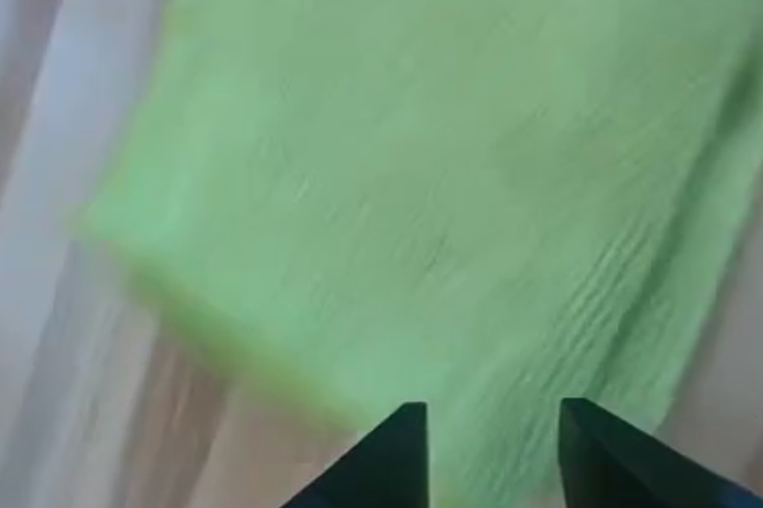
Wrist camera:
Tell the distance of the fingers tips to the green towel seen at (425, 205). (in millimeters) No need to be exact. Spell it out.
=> eighty-one millimetres
